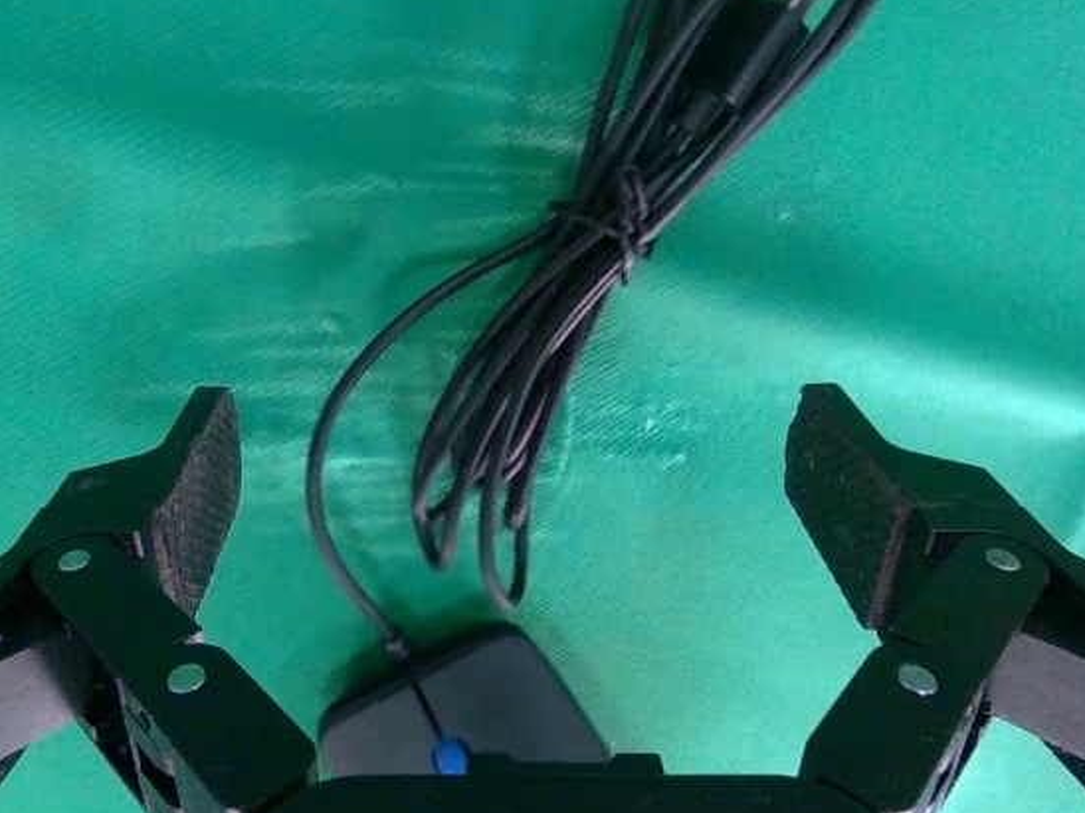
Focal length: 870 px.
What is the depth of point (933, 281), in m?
0.202
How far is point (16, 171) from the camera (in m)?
0.152
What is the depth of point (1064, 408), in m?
0.223
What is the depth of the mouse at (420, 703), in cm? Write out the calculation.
Actual size ≈ 5.8 cm
Endpoints: (329, 711), (570, 691)
Size in the image = √((570 - 329)² + (711 - 691)²) = 242 px
Distance from the camera = focal length × actual size / size in the image = 870 × 5.8 / 242 = 20.9 cm
